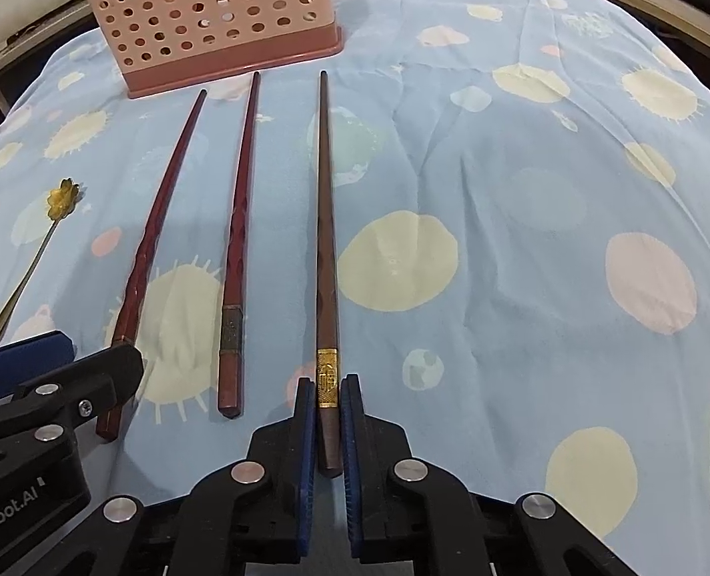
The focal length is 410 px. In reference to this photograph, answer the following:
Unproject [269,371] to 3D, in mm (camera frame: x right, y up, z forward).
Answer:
(-29, -28, 135)

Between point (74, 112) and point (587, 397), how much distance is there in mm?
426

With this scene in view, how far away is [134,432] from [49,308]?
9.2 cm

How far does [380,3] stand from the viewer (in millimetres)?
322

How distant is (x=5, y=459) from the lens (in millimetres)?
53

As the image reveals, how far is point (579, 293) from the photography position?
0.454 feet

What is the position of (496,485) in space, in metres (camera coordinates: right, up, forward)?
(0.042, -0.057, 0.106)

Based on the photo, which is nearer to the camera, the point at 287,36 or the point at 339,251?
the point at 339,251

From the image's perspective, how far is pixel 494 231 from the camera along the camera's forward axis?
15.9cm

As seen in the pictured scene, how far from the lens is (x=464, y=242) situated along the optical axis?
0.516ft

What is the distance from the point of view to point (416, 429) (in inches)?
4.70

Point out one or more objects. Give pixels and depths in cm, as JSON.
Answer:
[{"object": "brown chopstick", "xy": [325, 243], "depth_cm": 16.3}, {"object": "pink holder", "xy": [207, 3], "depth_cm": 22.7}]

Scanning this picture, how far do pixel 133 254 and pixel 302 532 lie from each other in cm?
15.7

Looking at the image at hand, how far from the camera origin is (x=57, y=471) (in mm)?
61

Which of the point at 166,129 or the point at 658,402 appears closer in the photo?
the point at 658,402

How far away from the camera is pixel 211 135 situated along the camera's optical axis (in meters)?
0.224

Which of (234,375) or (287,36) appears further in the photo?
(287,36)

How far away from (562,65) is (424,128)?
0.463 feet
